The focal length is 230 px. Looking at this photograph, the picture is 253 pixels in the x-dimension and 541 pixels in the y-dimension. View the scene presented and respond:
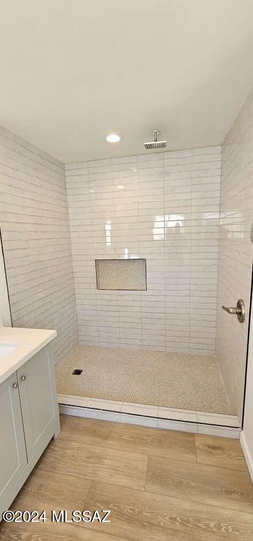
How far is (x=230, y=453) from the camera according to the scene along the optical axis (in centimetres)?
157

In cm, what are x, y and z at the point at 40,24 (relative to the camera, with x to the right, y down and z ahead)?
(-35, -100, 95)

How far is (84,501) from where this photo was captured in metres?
1.32

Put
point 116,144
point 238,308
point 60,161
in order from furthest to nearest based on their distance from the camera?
point 60,161 → point 116,144 → point 238,308

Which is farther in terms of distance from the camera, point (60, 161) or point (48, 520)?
point (60, 161)

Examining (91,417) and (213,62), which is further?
(91,417)

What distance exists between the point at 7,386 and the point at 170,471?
1.14 metres

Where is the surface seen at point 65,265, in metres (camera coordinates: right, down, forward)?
(-0.73, -0.06, 2.78)

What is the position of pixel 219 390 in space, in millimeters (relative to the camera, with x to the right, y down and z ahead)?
(848, 1097, 2133)

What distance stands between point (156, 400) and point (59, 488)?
93cm

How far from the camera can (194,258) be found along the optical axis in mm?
2594

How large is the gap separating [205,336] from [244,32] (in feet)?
8.28

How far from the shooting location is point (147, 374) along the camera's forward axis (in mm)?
2432

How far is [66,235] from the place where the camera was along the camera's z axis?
2.82 m

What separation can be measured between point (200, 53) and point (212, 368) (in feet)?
8.41

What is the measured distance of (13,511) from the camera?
1.27 metres

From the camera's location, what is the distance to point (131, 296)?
2.84 meters

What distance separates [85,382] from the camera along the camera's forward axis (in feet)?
7.62

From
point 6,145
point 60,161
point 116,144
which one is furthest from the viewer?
point 60,161

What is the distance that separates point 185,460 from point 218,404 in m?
0.57

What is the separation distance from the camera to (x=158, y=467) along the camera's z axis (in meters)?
1.50

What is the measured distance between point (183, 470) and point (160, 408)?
1.50ft

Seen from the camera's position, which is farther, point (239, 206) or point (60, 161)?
point (60, 161)
